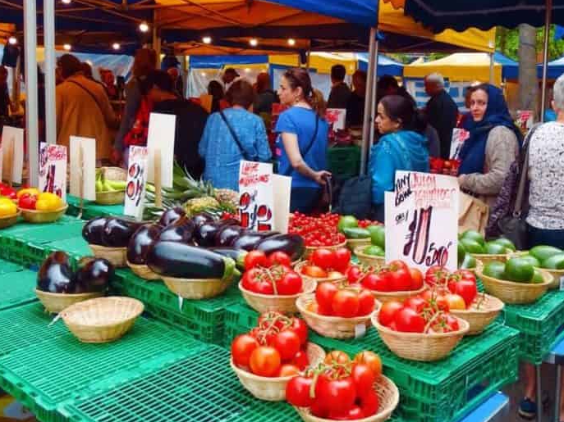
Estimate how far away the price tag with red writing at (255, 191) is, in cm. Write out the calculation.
Endpoints: (256, 161), (255, 230)
Real span ≈ 36.6 cm
Span in pixels = sqrt((256 - 255)^2 + (230 - 161)^2) = 69 px
Focal length ≈ 600 px
Depth = focal length * real span / span in pixels = 600 * 36.6 / 69 = 318.3 cm
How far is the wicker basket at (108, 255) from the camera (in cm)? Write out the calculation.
Endpoints: (91, 254), (126, 257)
Real span ≈ 16.1 cm
Span in pixels = sqrt((126 - 91)^2 + (257 - 254)^2) = 35 px
Depth = focal length * real span / span in pixels = 600 * 16.1 / 35 = 276.0 cm
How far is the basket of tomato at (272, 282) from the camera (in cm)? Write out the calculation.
Endpoints: (238, 283), (316, 283)
Real span ≈ 29.5 cm
Span in pixels = 316 - 238 = 78 px
Depth = focal length * real span / span in pixels = 600 * 29.5 / 78 = 226.9 cm
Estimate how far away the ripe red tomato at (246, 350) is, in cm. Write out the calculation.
Endpoints: (249, 334), (235, 364)
Real span ≈ 11.0 cm
Span in pixels = sqrt((249 - 235)^2 + (364 - 334)^2) = 33 px
Depth = focal length * real span / span in pixels = 600 * 11.0 / 33 = 200.0 cm
